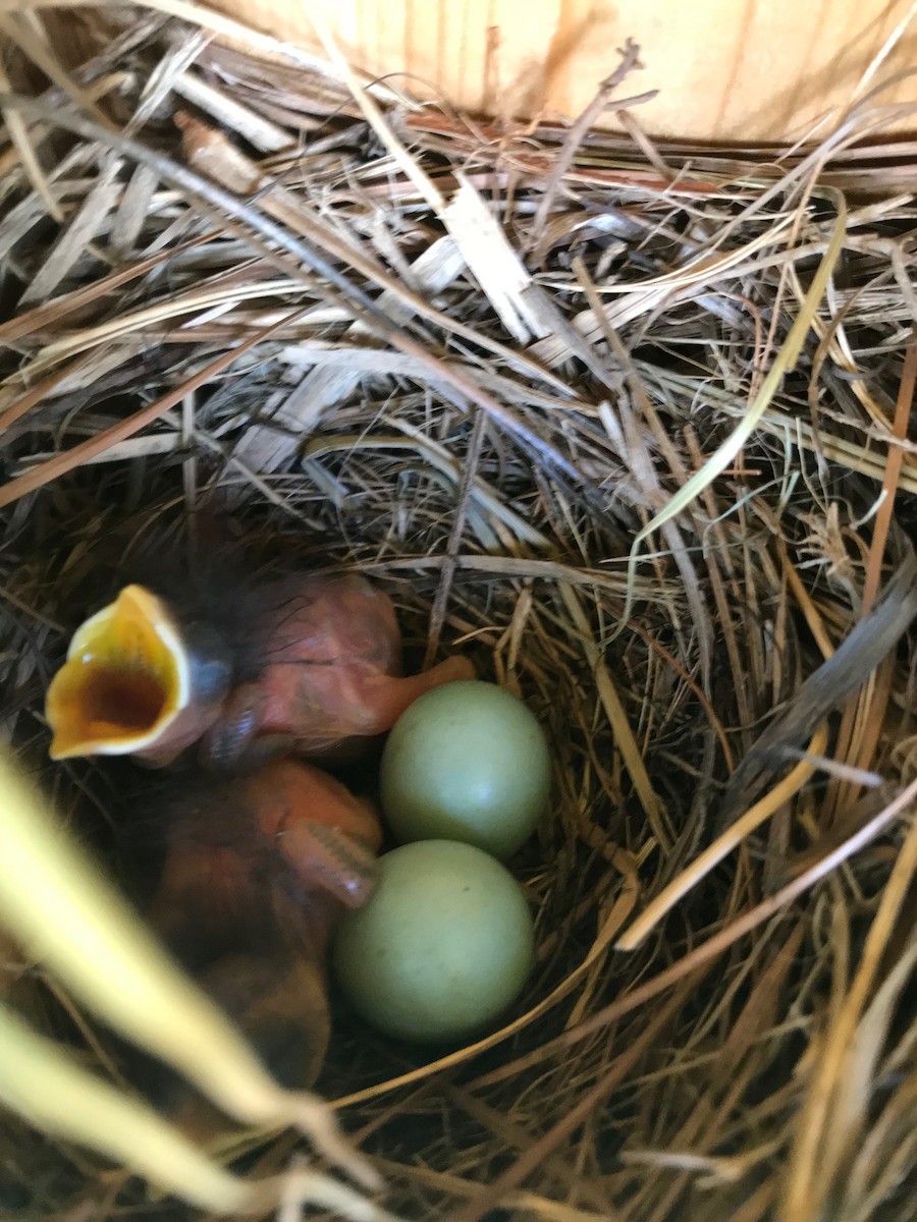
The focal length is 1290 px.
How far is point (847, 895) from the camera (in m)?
0.092
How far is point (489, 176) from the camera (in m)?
0.106
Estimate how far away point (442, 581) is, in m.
0.128
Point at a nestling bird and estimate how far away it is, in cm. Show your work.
Pixel: (236, 674)
Edge pixels: (49, 692), (464, 660)
Span in pixels = √((464 - 49)² + (692 - 660)²) = 416 px
Physical span ≈ 3.8 cm
Depth = focal length · physical span / span in pixels = 1290 · 3.8 / 416 = 11.8 cm
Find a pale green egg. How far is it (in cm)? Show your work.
Pixel: (435, 943)
Edge pixels: (377, 1026), (494, 861)
Span in pixels = √((494 - 377)² + (1026 - 861)²) = 202 px
Physical span ≈ 1.7 cm
Depth = focal length · physical span / span in pixels = 1290 · 1.7 / 202 = 10.9 cm
